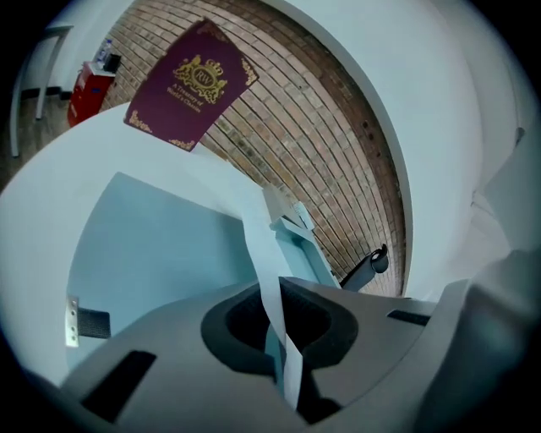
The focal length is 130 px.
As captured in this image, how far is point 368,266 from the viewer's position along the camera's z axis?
71.1cm

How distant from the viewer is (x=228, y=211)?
0.776 feet

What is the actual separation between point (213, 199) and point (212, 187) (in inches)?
1.37

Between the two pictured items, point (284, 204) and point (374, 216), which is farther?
point (374, 216)

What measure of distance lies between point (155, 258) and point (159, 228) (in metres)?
0.034

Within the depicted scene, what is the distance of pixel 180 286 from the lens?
0.098 m

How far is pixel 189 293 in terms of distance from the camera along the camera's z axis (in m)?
0.100

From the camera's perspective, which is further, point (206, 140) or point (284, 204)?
point (206, 140)

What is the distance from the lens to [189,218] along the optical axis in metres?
0.154

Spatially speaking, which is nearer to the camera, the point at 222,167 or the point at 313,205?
the point at 222,167

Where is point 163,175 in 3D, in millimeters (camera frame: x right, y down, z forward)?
(-159, -59, 152)

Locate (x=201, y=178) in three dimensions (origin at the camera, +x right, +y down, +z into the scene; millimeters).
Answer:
(-134, -70, 224)

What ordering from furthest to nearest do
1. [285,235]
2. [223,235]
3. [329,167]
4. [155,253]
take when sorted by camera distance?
[329,167]
[285,235]
[223,235]
[155,253]

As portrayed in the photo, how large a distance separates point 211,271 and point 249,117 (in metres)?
0.622

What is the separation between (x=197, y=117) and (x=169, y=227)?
21.0 cm

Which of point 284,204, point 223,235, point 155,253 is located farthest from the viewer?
point 284,204

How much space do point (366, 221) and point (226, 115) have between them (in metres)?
1.055

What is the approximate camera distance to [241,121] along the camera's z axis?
19.73 inches

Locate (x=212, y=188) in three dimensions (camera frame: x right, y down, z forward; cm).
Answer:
(-11.6, -5.4, 23.8)

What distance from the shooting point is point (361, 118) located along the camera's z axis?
0.474 m

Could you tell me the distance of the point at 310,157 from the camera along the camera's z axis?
1.927ft

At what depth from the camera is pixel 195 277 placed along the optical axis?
0.116m

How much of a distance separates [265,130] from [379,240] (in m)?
1.164
